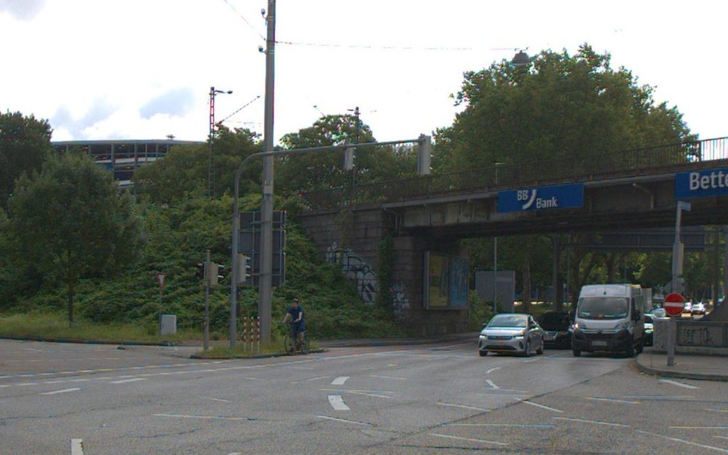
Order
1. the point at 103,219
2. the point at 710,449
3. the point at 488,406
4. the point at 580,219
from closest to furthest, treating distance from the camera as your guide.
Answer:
1. the point at 710,449
2. the point at 488,406
3. the point at 580,219
4. the point at 103,219

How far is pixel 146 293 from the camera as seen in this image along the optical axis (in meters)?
61.5

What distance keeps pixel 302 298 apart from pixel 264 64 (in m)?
18.9

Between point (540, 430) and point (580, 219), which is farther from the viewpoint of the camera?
point (580, 219)

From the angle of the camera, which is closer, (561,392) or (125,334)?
(561,392)

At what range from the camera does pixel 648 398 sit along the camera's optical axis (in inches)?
993

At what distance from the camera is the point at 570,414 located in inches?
805

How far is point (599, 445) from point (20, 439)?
8337mm

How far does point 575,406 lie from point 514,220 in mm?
27533

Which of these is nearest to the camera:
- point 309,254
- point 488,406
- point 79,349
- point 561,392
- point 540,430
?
point 540,430

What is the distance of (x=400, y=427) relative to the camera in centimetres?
1764

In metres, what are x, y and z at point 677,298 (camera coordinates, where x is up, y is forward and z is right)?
(-1.85, 31.46, 8.56)

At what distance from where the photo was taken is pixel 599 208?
47.4 metres

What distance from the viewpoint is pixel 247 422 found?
19.0 m

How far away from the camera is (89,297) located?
218ft

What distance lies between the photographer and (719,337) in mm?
37167

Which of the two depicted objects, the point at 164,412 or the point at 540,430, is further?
the point at 164,412

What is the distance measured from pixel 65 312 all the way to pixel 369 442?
5396cm

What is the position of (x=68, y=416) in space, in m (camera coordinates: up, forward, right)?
(-3.28, 20.33, -5.38)

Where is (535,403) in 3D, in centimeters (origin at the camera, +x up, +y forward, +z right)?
(-349, 2364, 356)

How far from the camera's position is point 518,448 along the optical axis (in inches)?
572

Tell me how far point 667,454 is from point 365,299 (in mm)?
45207

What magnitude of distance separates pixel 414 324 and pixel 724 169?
66.6ft
